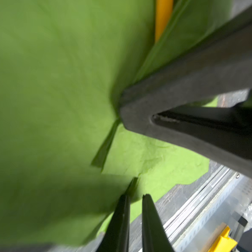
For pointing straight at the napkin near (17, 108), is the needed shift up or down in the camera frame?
Up
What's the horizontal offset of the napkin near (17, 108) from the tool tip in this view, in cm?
Left by 3.7 centimetres
